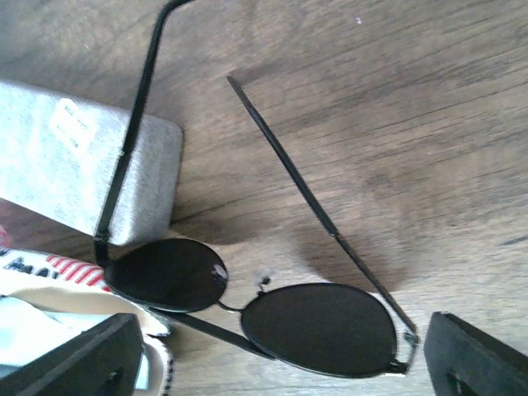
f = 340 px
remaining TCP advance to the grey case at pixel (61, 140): 10 centimetres
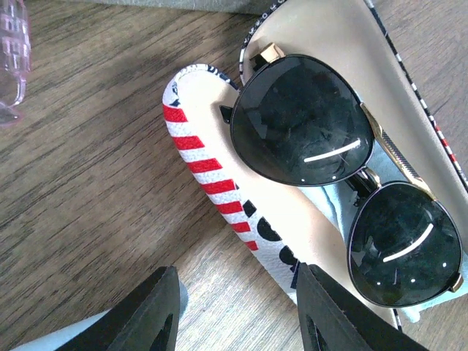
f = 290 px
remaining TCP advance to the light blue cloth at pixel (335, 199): 5 centimetres
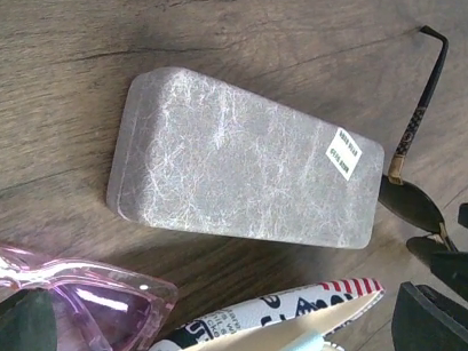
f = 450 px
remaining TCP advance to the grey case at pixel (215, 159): 10 centimetres
